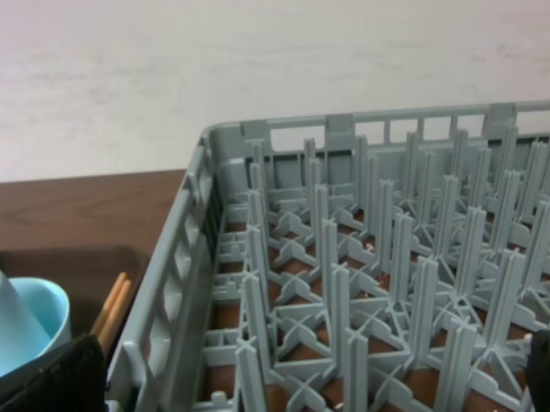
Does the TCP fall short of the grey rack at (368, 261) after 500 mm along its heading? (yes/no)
no
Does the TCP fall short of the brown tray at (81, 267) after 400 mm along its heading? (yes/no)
no
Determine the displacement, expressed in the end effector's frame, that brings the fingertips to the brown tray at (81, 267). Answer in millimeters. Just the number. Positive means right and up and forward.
-222, -149, +282
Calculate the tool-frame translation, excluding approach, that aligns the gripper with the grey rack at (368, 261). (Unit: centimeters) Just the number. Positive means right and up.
+5.4, -13.1
